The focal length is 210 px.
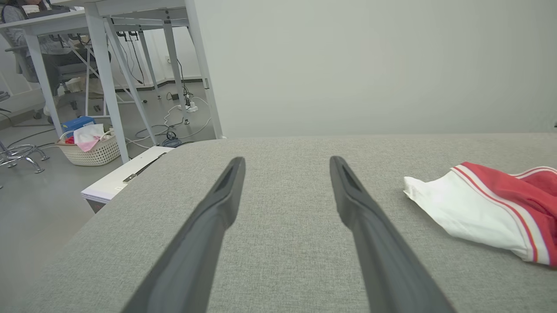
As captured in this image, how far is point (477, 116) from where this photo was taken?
0.657 meters

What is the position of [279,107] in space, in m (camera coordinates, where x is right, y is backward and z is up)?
(0.006, -0.715, 0.144)

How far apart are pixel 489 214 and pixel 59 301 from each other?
47.6 cm

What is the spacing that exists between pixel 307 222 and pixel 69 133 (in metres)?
1.588

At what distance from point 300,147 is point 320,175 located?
0.106 m

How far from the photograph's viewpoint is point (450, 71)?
0.600m

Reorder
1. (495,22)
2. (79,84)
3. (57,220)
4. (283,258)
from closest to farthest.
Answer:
(283,258) < (495,22) < (57,220) < (79,84)

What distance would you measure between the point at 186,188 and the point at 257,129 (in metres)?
0.453

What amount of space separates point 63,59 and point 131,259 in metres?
2.587

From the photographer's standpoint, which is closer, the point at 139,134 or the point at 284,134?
the point at 284,134

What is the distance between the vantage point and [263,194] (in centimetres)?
31.1

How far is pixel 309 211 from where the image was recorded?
0.904 ft

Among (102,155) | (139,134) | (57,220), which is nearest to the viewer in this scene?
(57,220)

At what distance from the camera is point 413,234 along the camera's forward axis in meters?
0.235

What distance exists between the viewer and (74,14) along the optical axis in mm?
885

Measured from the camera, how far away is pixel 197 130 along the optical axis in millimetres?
1540

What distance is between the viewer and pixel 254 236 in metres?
0.252

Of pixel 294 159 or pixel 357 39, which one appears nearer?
pixel 294 159

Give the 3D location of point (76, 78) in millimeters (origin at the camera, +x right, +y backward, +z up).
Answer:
(-2021, -2043, 719)

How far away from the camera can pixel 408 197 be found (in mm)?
278

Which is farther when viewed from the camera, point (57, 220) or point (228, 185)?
point (57, 220)

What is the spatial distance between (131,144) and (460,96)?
5.632 feet

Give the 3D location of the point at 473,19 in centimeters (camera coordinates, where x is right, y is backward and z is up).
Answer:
(51.7, -53.0, 34.4)
